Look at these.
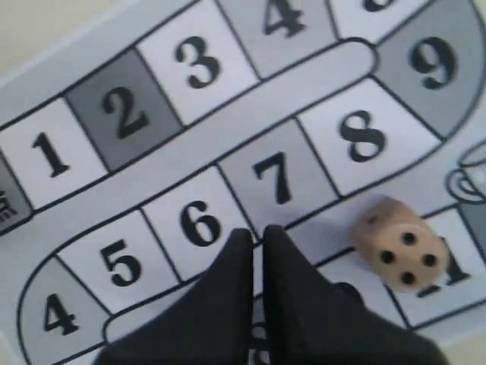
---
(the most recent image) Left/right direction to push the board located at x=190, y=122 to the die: right.
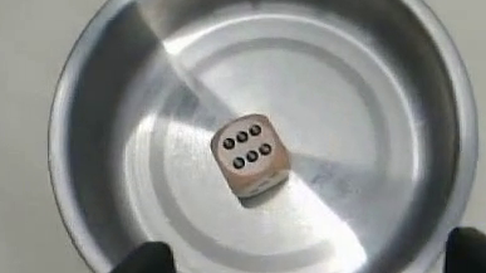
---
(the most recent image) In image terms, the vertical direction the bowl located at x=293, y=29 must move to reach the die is down.
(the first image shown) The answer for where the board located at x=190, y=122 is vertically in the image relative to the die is up.
